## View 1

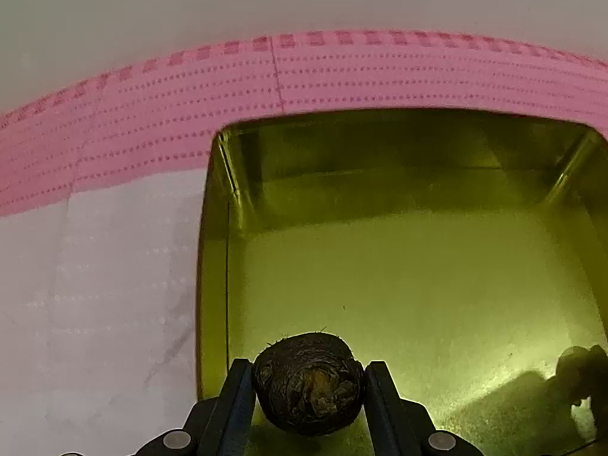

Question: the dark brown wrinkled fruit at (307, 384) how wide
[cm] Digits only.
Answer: 3.5

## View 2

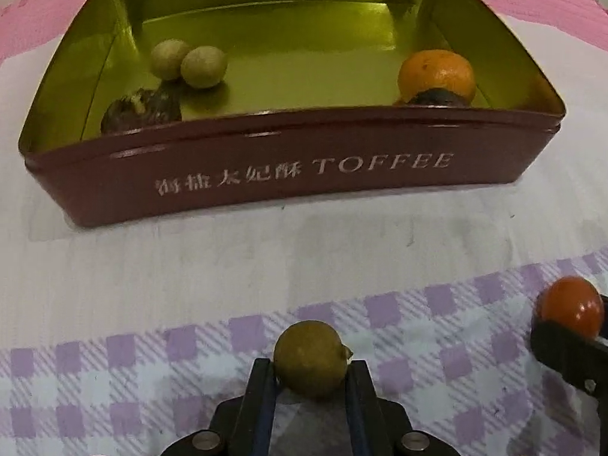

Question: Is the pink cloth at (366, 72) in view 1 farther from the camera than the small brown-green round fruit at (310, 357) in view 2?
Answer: yes

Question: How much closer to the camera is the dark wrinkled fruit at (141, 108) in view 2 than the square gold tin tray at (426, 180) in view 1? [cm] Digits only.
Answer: 6.7

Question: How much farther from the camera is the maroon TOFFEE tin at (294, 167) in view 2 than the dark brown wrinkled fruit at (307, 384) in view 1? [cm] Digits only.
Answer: 2.8

